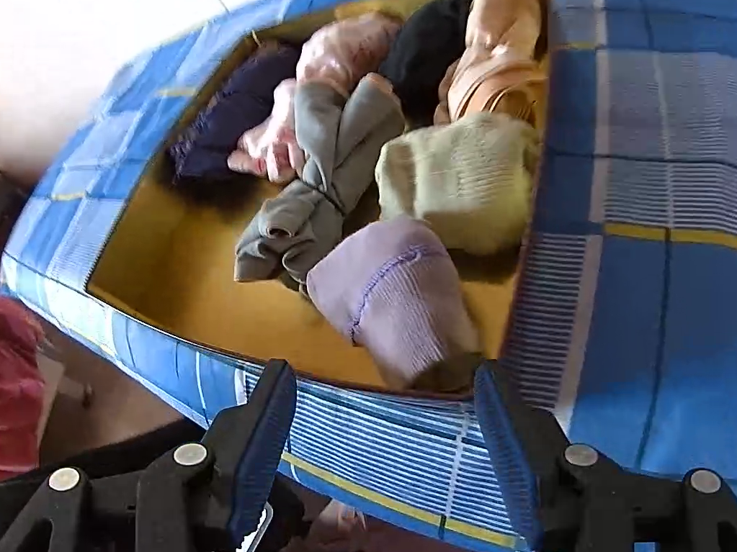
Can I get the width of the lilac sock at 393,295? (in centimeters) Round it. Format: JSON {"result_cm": 5}
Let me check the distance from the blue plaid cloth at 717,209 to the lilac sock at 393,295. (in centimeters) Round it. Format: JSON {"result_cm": 16}
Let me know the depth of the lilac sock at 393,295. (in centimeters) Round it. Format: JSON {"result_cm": 16}
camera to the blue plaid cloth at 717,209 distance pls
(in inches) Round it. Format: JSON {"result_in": 7}
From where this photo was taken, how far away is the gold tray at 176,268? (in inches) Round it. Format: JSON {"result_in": 12}
